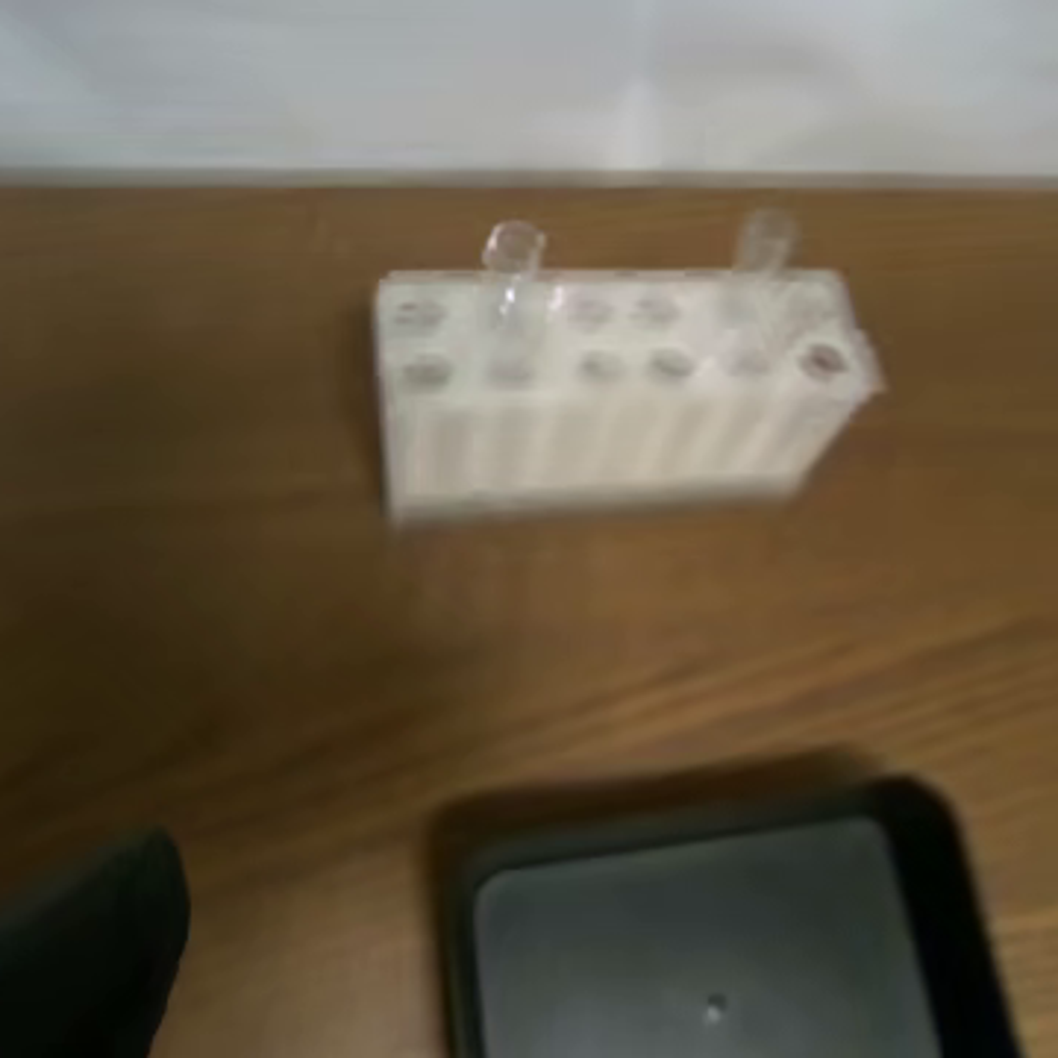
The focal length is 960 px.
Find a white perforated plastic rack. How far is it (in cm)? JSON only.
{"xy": [586, 386], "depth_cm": 33.7}
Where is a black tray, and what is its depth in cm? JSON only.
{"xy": [756, 930], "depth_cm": 35.5}
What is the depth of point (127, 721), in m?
0.343
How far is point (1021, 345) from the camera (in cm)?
51.2
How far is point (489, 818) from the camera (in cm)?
35.6
